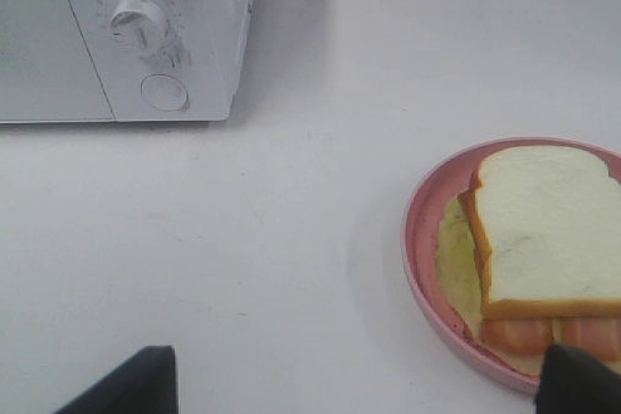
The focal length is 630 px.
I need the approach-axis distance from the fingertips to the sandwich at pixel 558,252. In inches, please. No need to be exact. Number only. 10
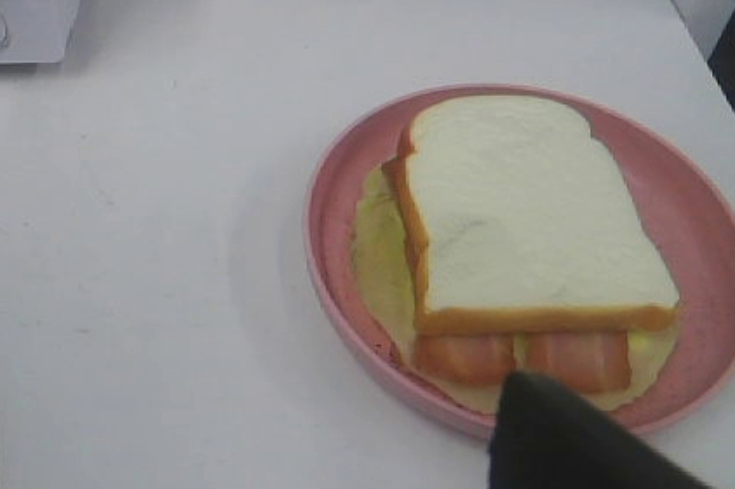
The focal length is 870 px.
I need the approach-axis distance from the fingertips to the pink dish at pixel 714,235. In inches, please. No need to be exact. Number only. 11
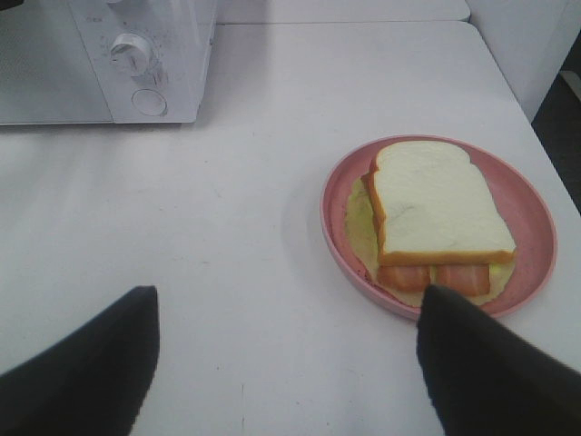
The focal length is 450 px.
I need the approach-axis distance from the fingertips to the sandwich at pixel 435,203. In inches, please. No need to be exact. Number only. 10
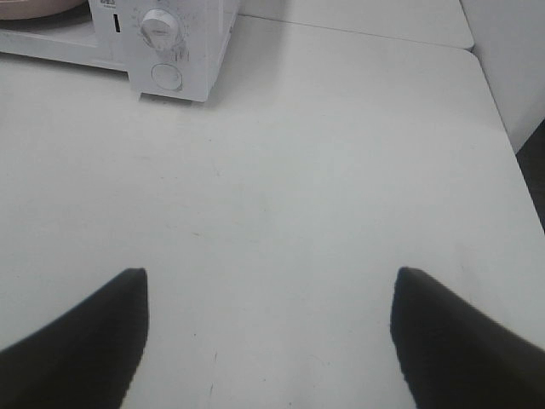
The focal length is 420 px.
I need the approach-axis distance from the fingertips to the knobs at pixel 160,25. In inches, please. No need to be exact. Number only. 14
